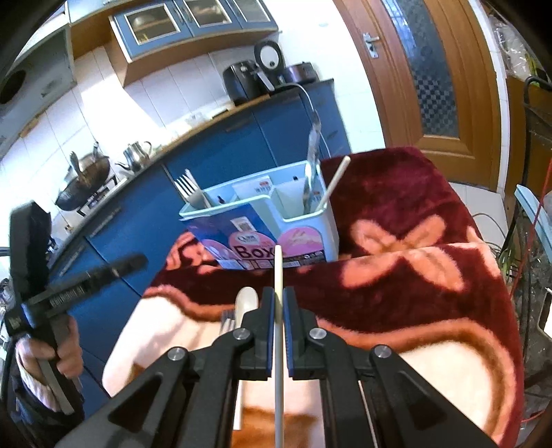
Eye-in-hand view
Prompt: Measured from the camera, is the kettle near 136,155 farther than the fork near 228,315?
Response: yes

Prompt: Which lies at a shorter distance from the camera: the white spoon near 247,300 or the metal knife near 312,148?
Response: metal knife

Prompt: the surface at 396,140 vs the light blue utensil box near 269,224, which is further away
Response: surface at 396,140

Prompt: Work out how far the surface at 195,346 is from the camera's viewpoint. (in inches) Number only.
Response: 9.1

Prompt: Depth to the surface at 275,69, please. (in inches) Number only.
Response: 45.6

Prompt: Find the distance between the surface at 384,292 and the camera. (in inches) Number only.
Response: 7.5

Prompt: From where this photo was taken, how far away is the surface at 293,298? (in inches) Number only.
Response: 4.2

